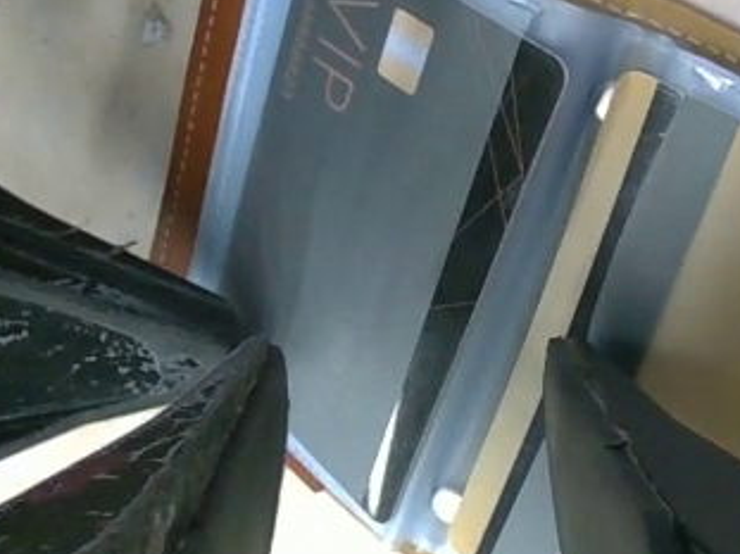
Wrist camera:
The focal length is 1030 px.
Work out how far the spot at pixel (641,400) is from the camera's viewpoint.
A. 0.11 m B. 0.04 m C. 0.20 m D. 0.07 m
A. 0.11 m

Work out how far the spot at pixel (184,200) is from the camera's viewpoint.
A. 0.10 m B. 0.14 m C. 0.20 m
C. 0.20 m

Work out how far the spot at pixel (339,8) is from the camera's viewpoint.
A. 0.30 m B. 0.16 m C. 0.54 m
B. 0.16 m

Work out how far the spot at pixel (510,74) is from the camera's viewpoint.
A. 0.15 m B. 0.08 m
A. 0.15 m

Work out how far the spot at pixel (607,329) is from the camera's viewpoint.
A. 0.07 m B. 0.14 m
B. 0.14 m

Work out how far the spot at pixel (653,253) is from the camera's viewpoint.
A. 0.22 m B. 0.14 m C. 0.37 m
B. 0.14 m

